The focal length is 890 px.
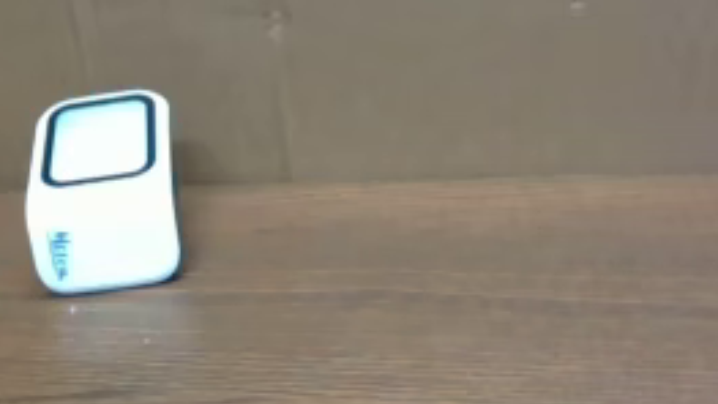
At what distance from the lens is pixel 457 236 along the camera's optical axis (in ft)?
1.83

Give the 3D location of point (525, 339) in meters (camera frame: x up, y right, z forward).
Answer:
(-0.068, 0.079, 0.452)

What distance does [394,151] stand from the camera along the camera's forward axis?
635 mm

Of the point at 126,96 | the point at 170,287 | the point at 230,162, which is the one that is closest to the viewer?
the point at 170,287

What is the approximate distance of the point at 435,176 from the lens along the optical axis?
638 millimetres

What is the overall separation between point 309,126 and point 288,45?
61 millimetres

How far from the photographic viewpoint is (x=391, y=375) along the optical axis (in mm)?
431

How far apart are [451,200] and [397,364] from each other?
0.611ft

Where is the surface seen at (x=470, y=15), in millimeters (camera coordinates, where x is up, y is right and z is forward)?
(119, 68, 587)

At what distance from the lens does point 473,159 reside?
0.63m

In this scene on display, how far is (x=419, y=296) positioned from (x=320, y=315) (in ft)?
0.18

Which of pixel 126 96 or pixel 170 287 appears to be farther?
pixel 126 96

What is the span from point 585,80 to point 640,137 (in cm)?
5.2

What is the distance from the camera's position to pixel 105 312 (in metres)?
0.50

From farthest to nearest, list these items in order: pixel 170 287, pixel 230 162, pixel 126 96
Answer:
pixel 230 162 > pixel 126 96 > pixel 170 287

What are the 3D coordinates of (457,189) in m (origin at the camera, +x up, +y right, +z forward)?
(0.008, 0.063, 0.621)

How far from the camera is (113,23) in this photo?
623 millimetres

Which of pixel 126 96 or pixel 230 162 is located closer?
pixel 126 96

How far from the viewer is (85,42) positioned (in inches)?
24.86

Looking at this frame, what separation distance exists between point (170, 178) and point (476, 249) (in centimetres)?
18.5

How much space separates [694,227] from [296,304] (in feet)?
0.77

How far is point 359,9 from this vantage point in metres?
0.59
